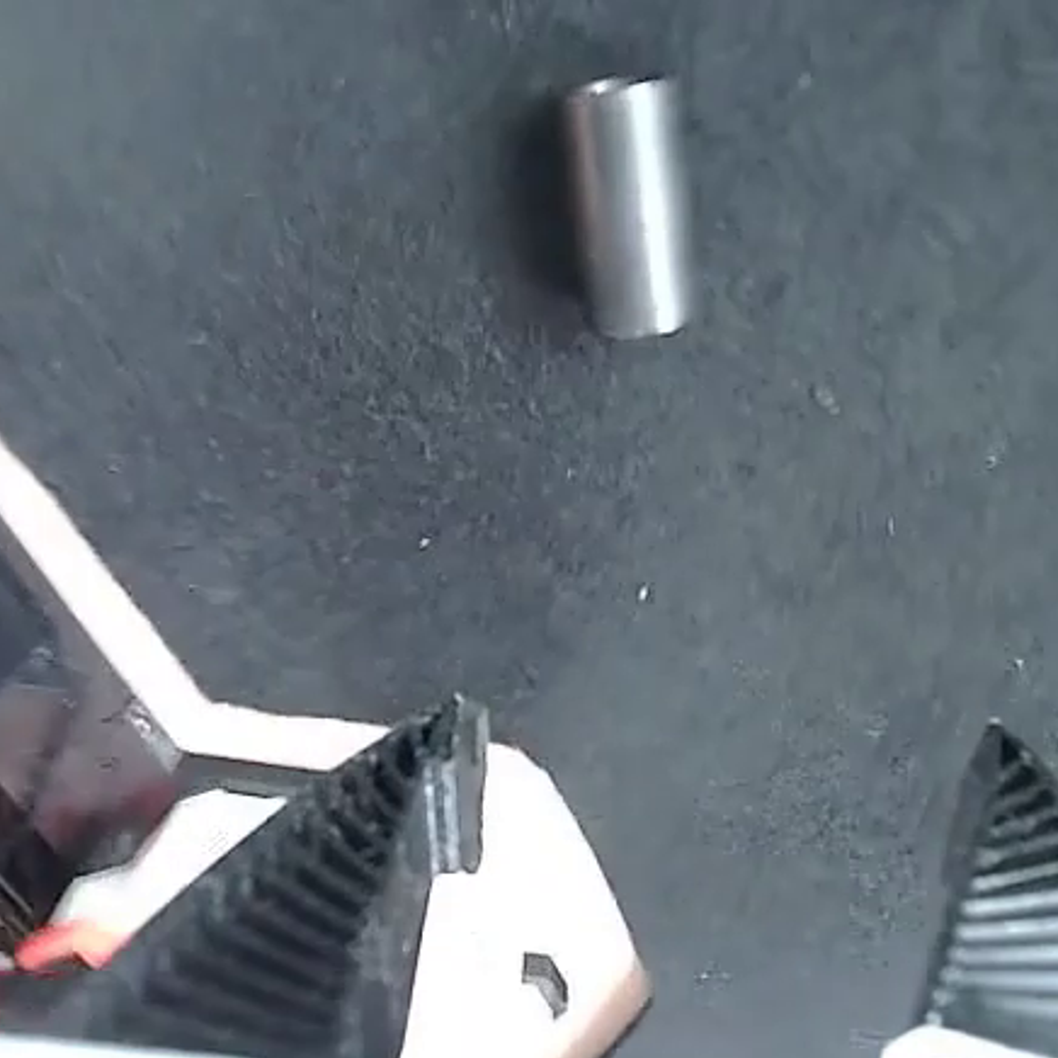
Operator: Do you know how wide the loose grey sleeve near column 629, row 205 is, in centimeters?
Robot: About 1.8 cm.
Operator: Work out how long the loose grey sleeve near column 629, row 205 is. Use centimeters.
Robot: About 3.8 cm.
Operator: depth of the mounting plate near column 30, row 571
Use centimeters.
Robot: About 20.8 cm.
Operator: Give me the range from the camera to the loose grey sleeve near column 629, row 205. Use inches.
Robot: About 6.6 in.
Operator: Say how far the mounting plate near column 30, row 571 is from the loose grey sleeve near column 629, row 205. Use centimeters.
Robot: About 12.9 cm.
